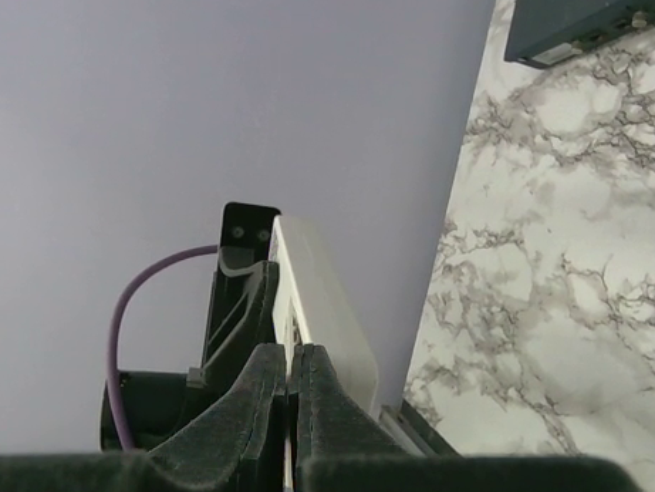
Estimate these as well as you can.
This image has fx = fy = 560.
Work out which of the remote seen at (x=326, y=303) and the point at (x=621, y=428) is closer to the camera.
remote seen at (x=326, y=303)
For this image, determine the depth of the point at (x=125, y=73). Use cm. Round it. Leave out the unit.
66
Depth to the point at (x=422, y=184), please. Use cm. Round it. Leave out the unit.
75
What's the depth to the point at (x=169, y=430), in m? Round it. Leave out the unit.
0.35
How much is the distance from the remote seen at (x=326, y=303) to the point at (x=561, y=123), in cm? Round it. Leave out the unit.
41
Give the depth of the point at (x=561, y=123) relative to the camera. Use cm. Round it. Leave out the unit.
52
